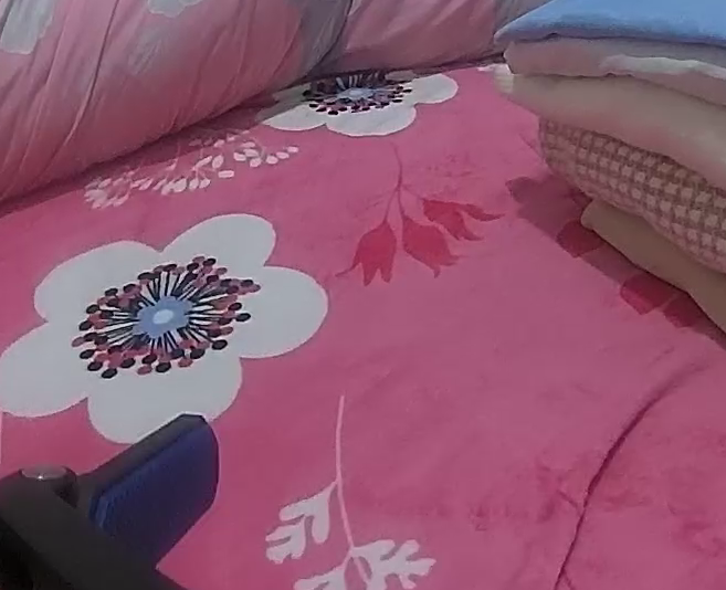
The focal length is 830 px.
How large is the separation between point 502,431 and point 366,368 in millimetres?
109

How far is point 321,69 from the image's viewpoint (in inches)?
37.46

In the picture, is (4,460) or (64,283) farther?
(64,283)

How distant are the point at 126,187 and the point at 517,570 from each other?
0.548 m

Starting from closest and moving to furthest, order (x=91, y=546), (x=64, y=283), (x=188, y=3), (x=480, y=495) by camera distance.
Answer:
(x=91, y=546)
(x=480, y=495)
(x=64, y=283)
(x=188, y=3)

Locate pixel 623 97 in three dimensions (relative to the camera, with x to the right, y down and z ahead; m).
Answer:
(0.169, -0.129, 0.508)

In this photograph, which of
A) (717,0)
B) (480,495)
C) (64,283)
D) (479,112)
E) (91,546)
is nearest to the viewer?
(91,546)

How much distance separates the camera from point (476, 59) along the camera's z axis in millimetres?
1019

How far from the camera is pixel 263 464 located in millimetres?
470

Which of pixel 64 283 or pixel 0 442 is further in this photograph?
pixel 64 283

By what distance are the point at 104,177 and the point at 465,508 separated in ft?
1.750

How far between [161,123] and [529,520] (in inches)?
22.62

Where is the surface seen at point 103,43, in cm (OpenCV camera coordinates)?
(-25.3, -23.2, 73.3)

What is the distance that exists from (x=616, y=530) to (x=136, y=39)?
613 millimetres

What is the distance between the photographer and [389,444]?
47.6 cm

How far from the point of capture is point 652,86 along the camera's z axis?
1.592ft

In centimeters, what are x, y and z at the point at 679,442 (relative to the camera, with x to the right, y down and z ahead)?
(18.0, 8.8, 44.6)

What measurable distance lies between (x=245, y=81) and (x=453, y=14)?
0.280 metres

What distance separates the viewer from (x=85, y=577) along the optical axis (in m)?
0.079

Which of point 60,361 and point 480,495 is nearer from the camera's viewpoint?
point 480,495

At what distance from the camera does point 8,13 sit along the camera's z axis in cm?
69.8

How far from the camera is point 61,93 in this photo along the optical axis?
0.721m

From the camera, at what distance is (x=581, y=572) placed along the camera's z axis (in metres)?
0.378
